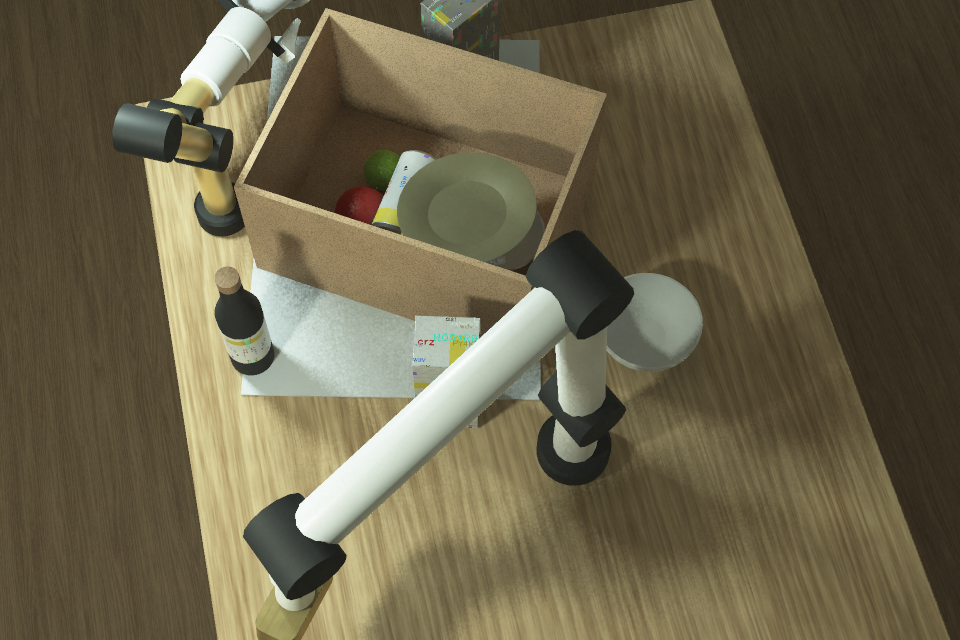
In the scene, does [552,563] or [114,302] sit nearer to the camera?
[552,563]

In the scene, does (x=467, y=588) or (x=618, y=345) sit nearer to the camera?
(x=467, y=588)

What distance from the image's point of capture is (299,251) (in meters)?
1.928

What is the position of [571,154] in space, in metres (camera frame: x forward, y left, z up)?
(2.034, -0.129, 0.233)

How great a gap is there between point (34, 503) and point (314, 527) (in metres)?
1.408

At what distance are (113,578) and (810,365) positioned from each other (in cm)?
135.6

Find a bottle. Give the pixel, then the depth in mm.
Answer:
(242, 324), 1823 mm

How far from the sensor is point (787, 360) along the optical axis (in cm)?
197.3

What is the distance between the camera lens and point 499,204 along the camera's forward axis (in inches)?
76.05

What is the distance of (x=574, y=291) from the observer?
1.393 meters

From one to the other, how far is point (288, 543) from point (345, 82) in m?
0.853

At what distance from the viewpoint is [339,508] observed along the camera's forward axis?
1.443 m

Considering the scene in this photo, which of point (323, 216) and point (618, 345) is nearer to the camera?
point (323, 216)

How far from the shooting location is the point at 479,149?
2110mm

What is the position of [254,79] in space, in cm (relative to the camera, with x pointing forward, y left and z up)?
(309.8, 48.5, 51.7)

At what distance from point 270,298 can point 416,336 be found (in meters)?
0.328

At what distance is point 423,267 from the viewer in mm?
1836

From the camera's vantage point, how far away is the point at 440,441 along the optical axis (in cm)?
143.6
